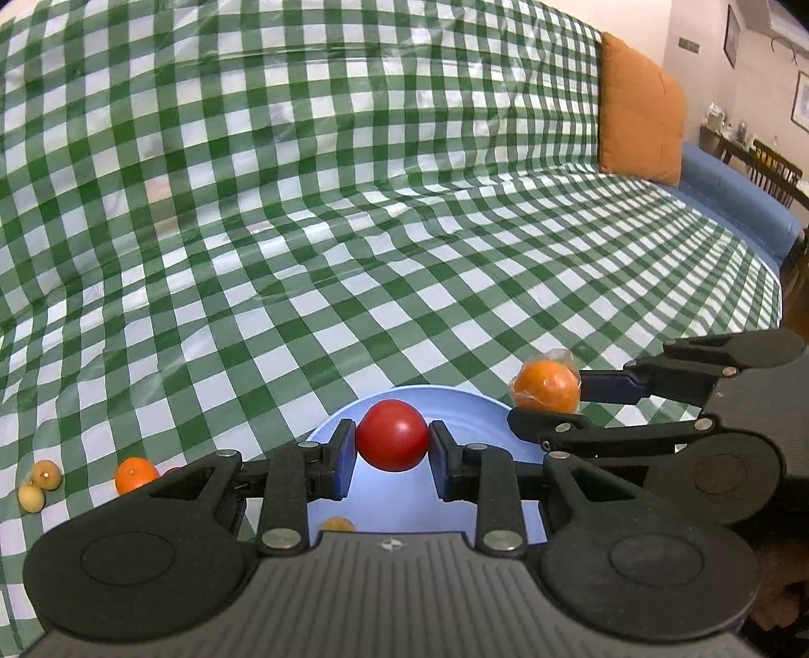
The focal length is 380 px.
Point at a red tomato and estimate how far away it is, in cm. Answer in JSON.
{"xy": [392, 437], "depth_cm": 13.8}
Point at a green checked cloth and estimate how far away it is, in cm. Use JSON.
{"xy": [265, 213], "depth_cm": 48.6}
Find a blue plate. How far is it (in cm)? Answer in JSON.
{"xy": [394, 503], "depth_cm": 23.9}
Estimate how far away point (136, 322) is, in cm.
33.6
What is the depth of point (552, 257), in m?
0.481
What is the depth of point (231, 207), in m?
0.457
